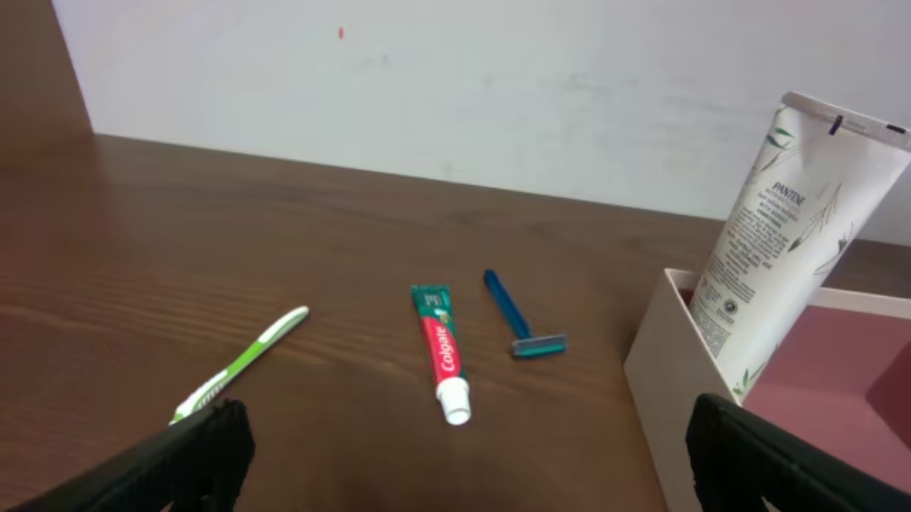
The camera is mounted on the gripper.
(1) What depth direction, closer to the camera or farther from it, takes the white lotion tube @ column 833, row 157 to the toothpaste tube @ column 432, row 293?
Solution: Farther.
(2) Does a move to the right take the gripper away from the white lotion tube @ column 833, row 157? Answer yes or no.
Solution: No.
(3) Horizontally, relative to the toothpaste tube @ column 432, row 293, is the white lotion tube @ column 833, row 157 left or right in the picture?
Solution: Right.
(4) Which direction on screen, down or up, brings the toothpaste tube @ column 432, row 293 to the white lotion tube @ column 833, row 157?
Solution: Up.
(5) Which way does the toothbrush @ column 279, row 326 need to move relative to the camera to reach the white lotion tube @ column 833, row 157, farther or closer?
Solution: Closer.
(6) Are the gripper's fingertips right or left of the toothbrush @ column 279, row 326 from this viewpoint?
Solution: Right.
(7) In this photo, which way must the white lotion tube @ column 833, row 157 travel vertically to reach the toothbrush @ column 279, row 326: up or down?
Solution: Down.
